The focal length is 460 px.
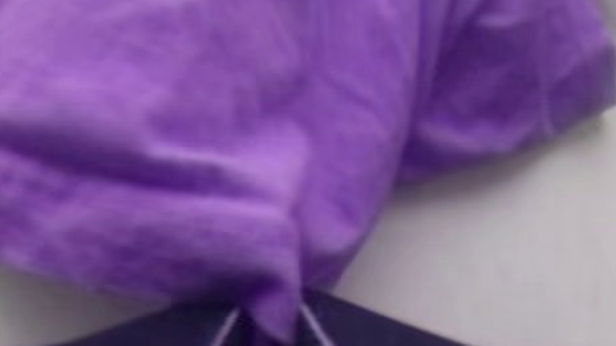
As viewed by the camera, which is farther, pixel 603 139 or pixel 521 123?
pixel 603 139

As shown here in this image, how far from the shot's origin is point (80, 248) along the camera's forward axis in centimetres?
8.7

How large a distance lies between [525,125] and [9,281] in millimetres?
209

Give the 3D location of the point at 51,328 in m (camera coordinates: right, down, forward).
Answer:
(-0.085, 0.053, 0.130)

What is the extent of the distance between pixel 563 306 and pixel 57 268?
0.653 ft

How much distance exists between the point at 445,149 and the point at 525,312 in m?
0.080

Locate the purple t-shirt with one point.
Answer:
[126,47]

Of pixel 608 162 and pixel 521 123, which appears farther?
pixel 608 162

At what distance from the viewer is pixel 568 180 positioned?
19.9 centimetres

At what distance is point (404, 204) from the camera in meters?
0.173

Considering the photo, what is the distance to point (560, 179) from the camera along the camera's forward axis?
198mm

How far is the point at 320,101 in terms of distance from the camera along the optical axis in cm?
12.6

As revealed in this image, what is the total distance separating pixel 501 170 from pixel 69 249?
171 millimetres

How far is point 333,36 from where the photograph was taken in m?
0.131

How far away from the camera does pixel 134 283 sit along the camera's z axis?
0.088 m

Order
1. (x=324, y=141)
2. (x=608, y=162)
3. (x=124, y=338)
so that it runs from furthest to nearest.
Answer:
(x=608, y=162), (x=324, y=141), (x=124, y=338)

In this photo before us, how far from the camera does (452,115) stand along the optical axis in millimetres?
169

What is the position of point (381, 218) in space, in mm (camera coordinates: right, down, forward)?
(28, 17, 169)
